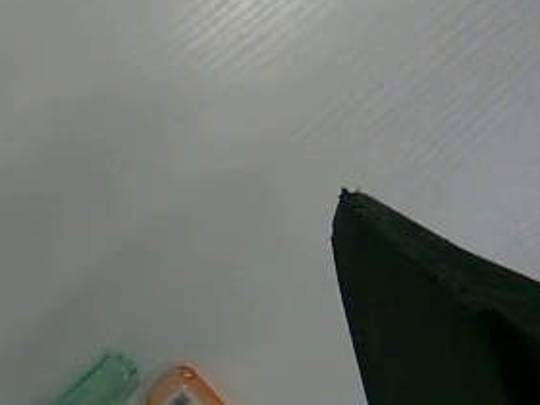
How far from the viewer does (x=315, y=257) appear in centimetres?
35.6

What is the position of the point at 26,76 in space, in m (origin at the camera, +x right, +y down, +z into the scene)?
(-0.109, -0.056, 0.324)

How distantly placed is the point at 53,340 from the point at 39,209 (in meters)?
0.061

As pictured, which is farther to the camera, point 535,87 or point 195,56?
point 535,87

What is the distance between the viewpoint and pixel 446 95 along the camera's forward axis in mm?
351

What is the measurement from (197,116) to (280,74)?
42mm

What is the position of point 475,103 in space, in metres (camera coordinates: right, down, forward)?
(0.090, -0.045, 0.353)

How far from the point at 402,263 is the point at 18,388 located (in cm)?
28.0

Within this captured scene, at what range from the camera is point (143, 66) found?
0.330 metres

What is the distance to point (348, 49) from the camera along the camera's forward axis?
0.341 m

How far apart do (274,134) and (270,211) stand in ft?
0.115

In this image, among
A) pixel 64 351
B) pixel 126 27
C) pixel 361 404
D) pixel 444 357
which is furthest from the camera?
pixel 361 404

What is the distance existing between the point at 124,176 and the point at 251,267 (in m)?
0.071

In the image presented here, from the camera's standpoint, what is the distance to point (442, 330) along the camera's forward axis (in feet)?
0.336

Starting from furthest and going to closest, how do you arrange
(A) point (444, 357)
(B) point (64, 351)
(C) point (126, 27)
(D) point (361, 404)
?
(D) point (361, 404) > (B) point (64, 351) > (C) point (126, 27) > (A) point (444, 357)

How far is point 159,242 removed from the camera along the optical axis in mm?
345

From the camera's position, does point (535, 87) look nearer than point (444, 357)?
No

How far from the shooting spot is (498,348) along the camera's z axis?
0.288 feet

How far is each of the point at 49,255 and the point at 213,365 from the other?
3.57 inches

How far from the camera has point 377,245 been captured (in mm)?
127

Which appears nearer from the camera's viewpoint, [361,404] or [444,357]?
[444,357]

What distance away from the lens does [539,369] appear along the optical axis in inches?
3.15

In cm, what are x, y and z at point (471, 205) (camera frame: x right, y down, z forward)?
(8.9, 0.0, 36.1)
